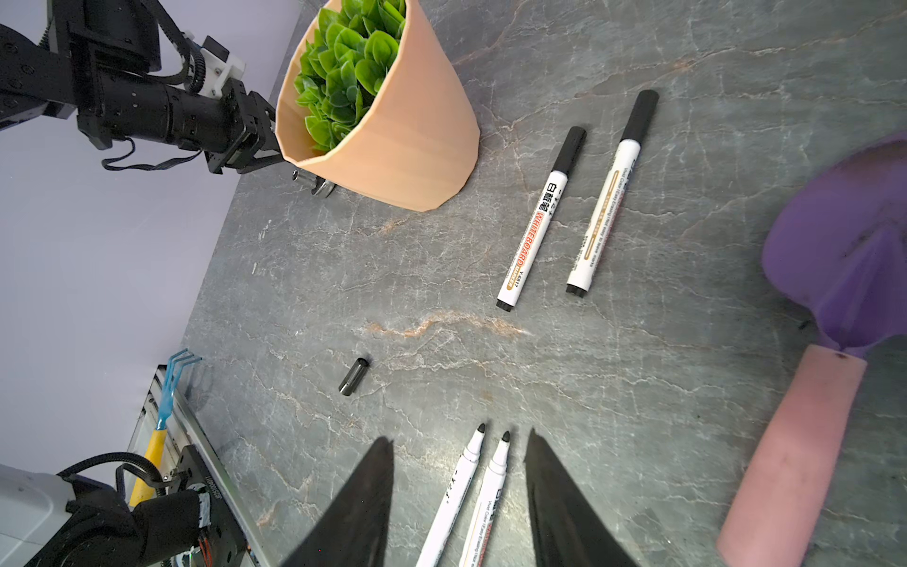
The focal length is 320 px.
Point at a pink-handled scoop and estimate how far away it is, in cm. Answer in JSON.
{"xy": [836, 244], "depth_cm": 14.4}
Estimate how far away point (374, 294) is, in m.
0.328
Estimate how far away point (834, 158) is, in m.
0.166
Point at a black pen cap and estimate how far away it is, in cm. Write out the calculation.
Location: (647, 99)
Opposite edges: (632, 139), (651, 89)
Apparent size = √((651 − 632)² + (139 − 89)²) = 53 px
Physical size ≈ 3.4 cm
Distance from the camera = focal length × physical size ÷ apparent size = 320 × 3.4 ÷ 53 = 20.5 cm
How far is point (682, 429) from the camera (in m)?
0.176
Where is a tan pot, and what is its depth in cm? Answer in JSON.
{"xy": [404, 158], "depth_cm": 21.8}
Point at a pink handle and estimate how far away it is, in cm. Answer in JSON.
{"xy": [776, 506], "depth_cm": 13.5}
